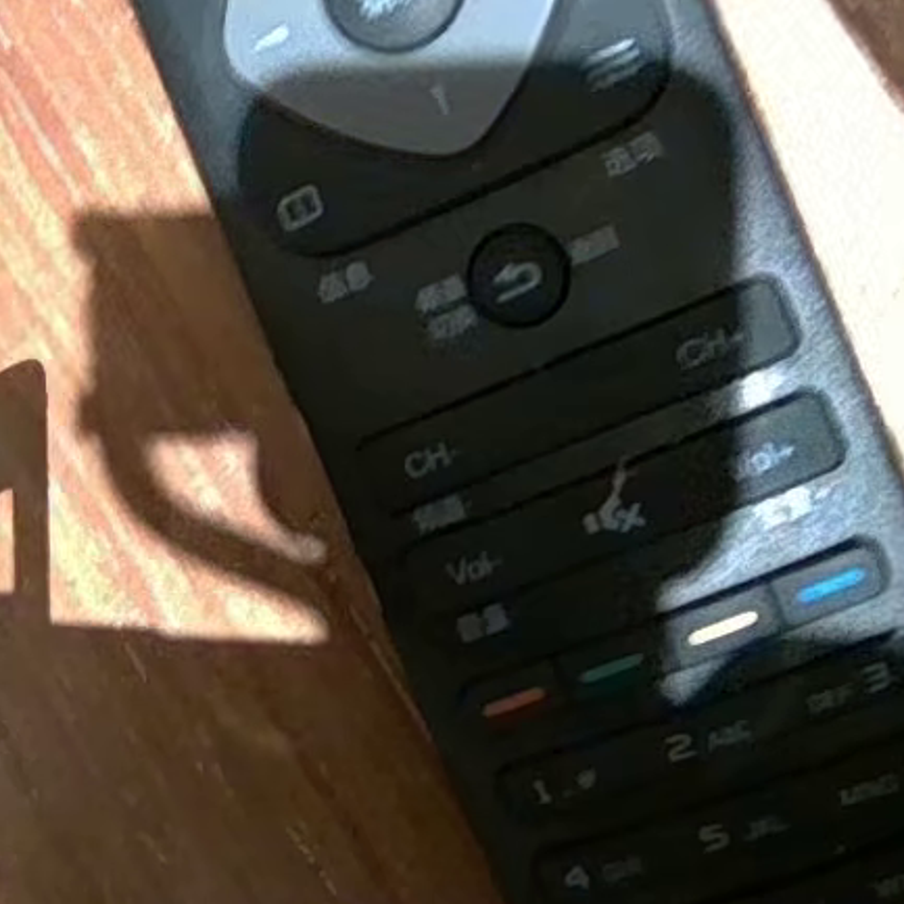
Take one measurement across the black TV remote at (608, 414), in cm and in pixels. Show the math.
True size: about 4.9 cm
Endpoints: (348, 520), (836, 322)
Size in pixels = sqrt((836 - 348)^2 + (520 - 322)^2) = 527 px
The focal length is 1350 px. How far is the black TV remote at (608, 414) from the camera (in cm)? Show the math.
Depth = focal length * true size / size in pixels = 1350 * 4.9 / 527 = 12.6 cm
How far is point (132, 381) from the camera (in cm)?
15.1
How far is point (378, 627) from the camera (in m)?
0.15
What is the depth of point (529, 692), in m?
0.13
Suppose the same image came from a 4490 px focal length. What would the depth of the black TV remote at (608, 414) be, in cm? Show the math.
Depth = focal length * true size / size in pixels = 4490 * 4.9 / 527 = 41.7 cm
